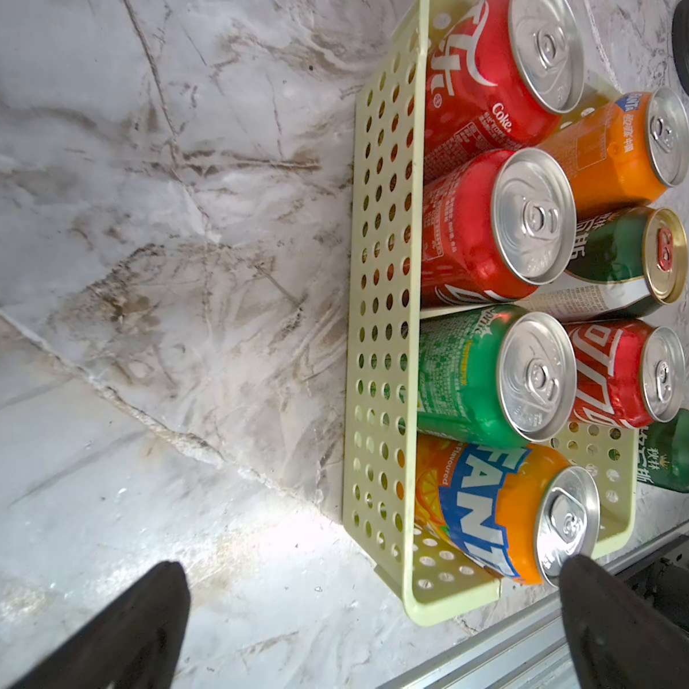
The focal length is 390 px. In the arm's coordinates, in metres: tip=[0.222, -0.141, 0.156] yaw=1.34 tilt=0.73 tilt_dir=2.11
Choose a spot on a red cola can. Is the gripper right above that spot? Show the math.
Red cola can: pixel (507, 63)
Going straight down, the gripper lands at: (234, 458)
Offset right in the image ~ 0.087 m
Offset up in the image ~ 0.171 m
Image right, in the arm's axes = (cos(yaw), sin(yaw)) = (cos(1.34), sin(1.34)) = (0.229, 0.973)
Image up, in the arm's axes = (-sin(yaw), cos(yaw)) = (-0.973, 0.229)
Move = offset right * image right + offset up * image up = 0.087 * (0.229, 0.973) + 0.171 * (-0.973, 0.229) = (-0.146, 0.124) m
Goal = tip + move = (0.222, -0.141) + (-0.146, 0.124) = (0.076, -0.017) m
Length of the move = sqrt((-0.146)**2 + 0.124**2) = 0.192 m
Lined up (within 0.02 m)? 0.192 >= 0.02, so no
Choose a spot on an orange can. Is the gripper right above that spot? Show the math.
Orange can: pixel (622, 151)
Going straight down, the gripper lands at: (234, 458)
Offset right in the image ~ 0.185 m
Offset up in the image ~ 0.162 m
Image right, in the arm's axes = (cos(yaw), sin(yaw)) = (cos(1.34), sin(1.34)) = (0.229, 0.973)
Image up, in the arm's axes = (-sin(yaw), cos(yaw)) = (-0.973, 0.229)
Move = offset right * image right + offset up * image up = 0.185 * (0.229, 0.973) + 0.162 * (-0.973, 0.229) = (-0.115, 0.217) m
Goal = tip + move = (0.222, -0.141) + (-0.115, 0.217) = (0.107, 0.076) m
Length of the move = sqrt((-0.115)**2 + 0.217**2) = 0.246 m
Lined up (within 0.02 m)? 0.246 >= 0.02, so no
